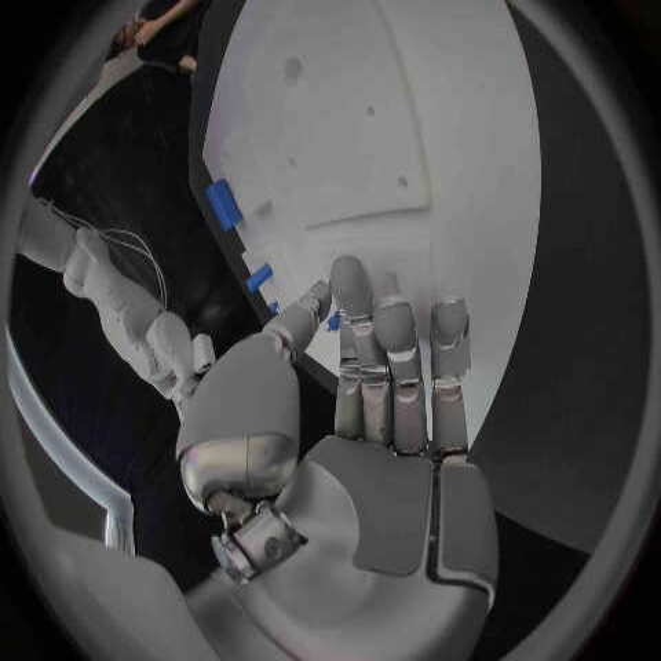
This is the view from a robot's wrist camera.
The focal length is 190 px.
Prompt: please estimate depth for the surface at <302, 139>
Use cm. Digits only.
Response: 10.0

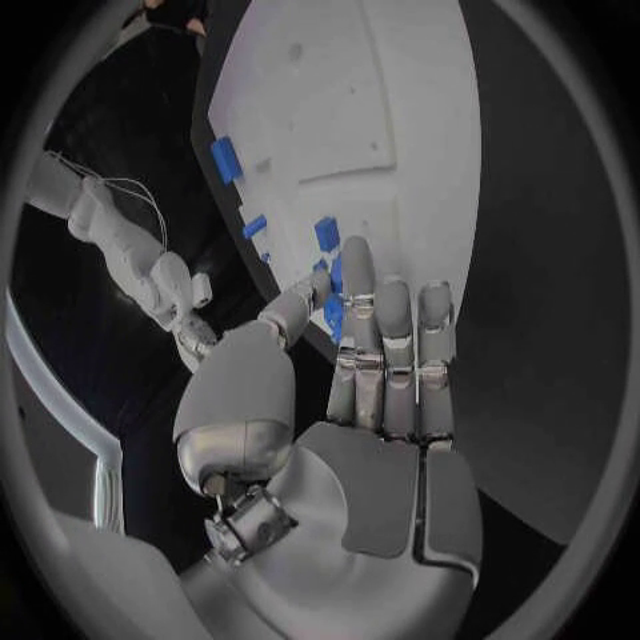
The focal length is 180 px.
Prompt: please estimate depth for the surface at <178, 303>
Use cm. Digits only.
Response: 28.2

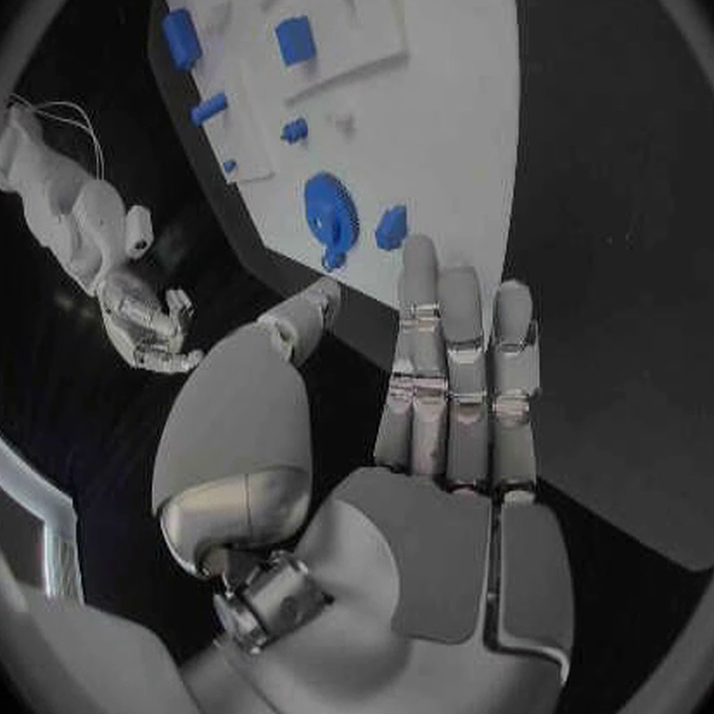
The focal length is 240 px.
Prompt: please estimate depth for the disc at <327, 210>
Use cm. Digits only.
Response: 17.3

